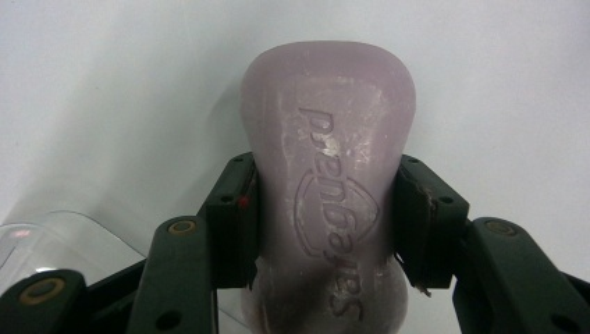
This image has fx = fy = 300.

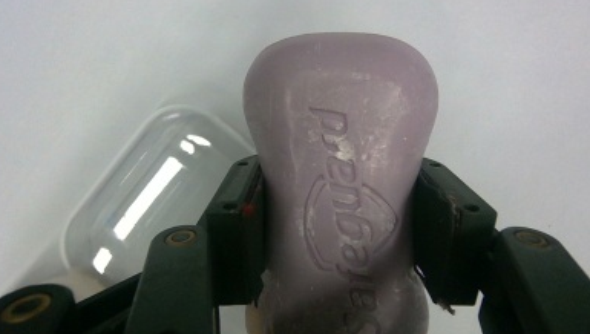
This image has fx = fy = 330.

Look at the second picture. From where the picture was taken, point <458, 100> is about 0.16 meters away.
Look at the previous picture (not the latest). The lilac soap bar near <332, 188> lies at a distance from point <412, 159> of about 0.04 meters.
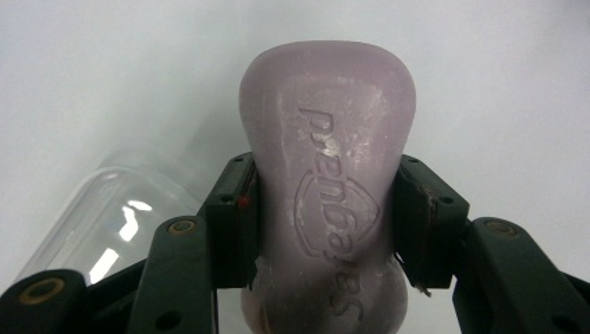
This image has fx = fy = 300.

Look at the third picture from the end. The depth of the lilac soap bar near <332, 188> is 0.07 meters.
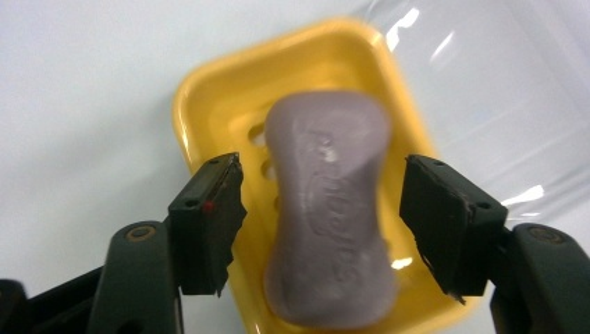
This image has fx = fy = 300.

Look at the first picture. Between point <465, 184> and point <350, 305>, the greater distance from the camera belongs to point <465, 184>.
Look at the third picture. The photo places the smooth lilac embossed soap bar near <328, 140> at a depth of 0.07 meters.
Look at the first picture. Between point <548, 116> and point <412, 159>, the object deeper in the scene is point <548, 116>.
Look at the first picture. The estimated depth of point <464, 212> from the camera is 0.07 meters.
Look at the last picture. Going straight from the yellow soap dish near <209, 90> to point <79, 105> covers 0.08 meters.
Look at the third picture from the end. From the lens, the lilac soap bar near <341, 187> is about 0.07 meters away.
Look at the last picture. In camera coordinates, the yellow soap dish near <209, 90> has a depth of 0.13 meters.
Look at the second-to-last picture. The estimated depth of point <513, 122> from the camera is 0.15 meters.
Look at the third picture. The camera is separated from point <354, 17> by 0.16 meters.
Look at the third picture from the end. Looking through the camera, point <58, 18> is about 0.18 meters away.
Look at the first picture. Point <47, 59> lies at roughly 0.12 meters from the camera.
